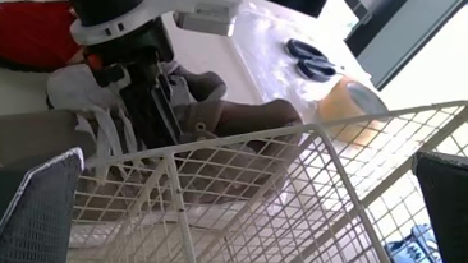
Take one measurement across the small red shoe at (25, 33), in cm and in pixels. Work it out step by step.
True size ~ 6.1 cm
Edge pixels: (25, 1), (27, 70)
Apparent size = sqrt((27 - 25)**2 + (70 - 1)**2) = 69 px
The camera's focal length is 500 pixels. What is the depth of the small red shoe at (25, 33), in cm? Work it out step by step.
Distance = focal length * true size / apparent size = 500 * 6.1 / 69 = 44.2 cm
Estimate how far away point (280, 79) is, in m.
0.682
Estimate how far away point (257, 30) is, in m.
0.752
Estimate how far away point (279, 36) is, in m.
0.771
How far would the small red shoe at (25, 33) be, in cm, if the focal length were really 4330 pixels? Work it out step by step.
Distance = focal length * true size / apparent size = 4330 * 6.1 / 69 = 382.8 cm
